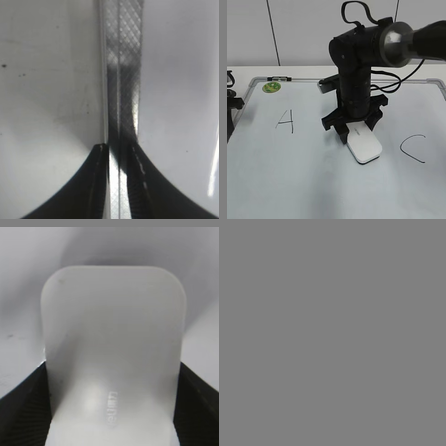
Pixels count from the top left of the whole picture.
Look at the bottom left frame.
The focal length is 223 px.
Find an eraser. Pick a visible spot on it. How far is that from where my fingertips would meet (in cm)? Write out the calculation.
Where the fingertips would meet: at (112, 375), depth ≈ 12.1 cm
Eraser: at (113, 341), depth ≈ 9.8 cm
Forward = object depth - fingertip depth = 9.8 - 12.1 = -2.3 cm
Right of the fingertips ≈ 0.1 cm
Down from the fingertips ≈ -2.0 cm
Total distance = sqrt(forward^2 + right^2 + down^2) = sqrt((-2.3)^2 + 0.1^2 + (-2.0)^2) = 3.0 cm
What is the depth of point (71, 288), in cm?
9.3
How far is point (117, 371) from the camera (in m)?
0.10
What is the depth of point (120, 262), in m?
0.13
